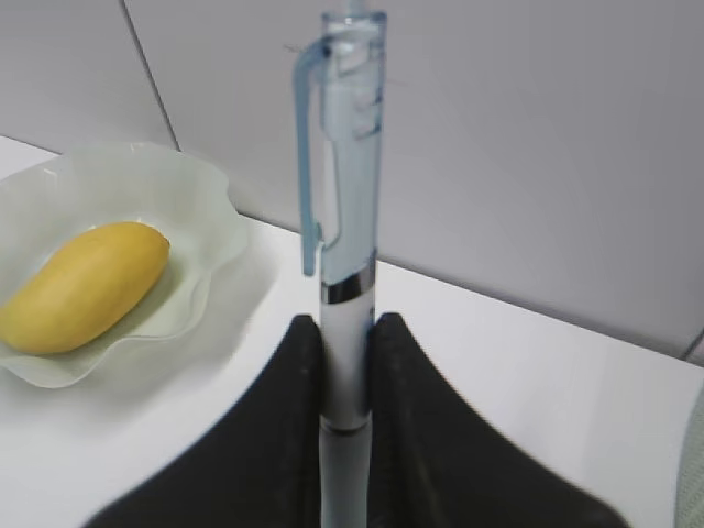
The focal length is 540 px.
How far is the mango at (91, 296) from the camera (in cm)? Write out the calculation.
Real size ≈ 6.1 cm
Edges: (51, 256), (116, 321)
Size in the image = sqrt((116 - 51)^2 + (321 - 256)^2) = 92 px
Depth = focal length * real size / size in the image = 540 * 6.1 / 92 = 35.8 cm
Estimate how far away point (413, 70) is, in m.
0.299
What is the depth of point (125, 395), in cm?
34.7
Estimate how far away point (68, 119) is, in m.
0.482
